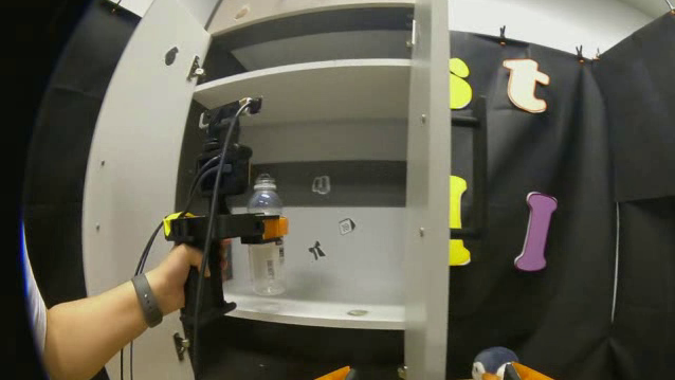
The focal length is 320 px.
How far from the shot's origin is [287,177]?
0.795 meters

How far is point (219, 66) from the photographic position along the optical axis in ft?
2.244

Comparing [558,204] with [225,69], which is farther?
[558,204]

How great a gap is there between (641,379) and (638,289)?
15.95 inches

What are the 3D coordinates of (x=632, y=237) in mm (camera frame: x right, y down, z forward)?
(1082, 130, 802)

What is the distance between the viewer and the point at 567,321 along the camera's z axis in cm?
87.3

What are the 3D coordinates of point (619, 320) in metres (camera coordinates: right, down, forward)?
(1.054, 0.509, 0.753)

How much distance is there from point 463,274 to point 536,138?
674 mm

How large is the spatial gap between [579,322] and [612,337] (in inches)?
7.13

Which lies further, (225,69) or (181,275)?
(225,69)

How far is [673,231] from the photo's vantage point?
0.587 m

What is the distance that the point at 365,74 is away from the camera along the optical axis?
53.1 centimetres

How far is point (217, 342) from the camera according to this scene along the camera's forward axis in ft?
2.137

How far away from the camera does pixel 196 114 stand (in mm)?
646

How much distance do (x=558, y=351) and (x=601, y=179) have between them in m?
0.828

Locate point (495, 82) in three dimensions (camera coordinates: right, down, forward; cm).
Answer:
(59.0, -54.4, 112.6)

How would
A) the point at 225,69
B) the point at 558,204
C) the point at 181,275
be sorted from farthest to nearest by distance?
the point at 558,204 → the point at 225,69 → the point at 181,275

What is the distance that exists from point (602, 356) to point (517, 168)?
3.150 ft

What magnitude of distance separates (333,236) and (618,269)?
3.614 ft

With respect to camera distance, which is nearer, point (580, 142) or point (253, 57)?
point (253, 57)

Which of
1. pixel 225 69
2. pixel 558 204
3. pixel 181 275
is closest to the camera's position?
pixel 181 275

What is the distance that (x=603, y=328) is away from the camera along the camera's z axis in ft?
2.652

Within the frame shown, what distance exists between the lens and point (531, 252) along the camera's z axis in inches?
38.04
